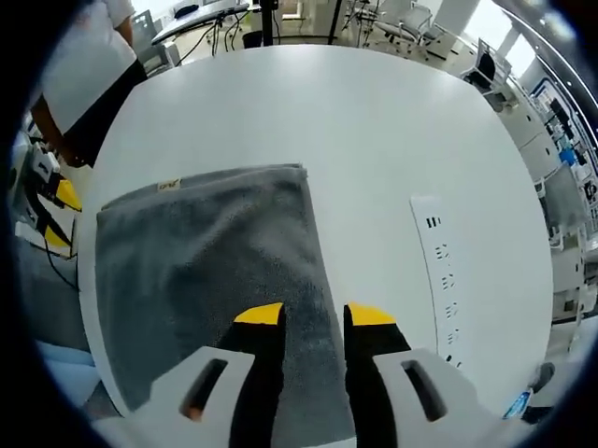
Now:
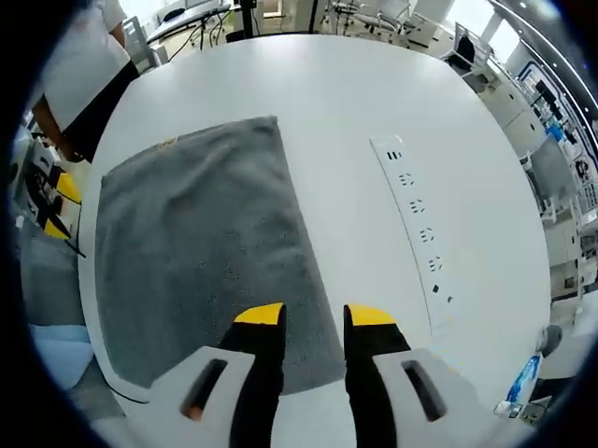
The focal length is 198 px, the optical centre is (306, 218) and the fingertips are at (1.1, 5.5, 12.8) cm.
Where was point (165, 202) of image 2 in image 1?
[171, 268]
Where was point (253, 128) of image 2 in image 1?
[276, 183]
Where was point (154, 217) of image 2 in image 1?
[160, 283]
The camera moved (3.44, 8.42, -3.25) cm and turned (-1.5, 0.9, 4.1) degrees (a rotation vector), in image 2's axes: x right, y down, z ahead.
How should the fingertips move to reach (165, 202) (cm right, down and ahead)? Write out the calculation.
Same point in image 1: (171, 268)
Lens distortion: too large to triangulate
Depth by eye ≈ 21.1 cm
Right of the camera ≈ -18.4 cm
Down from the camera ≈ -2.1 cm
From the fingertips = (right, down, depth) - fingertips = (-18.4, -2.1, 21.1) - (1.1, 5.5, 12.8) = (-19.5, -7.6, 8.3) cm
Is that point where the fingertips would close? no
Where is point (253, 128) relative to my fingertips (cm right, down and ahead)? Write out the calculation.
Same point in image 1: (276, 183)
Lens distortion: too large to triangulate
Depth by eye ≈ 25.4 cm
Right of the camera ≈ -7.5 cm
Down from the camera ≈ -12.8 cm
From the fingertips = (right, down, depth) - fingertips = (-7.5, -12.8, 25.4) - (1.1, 5.5, 12.8) = (-8.6, -18.3, 12.6) cm
Is that point where the fingertips would close? no
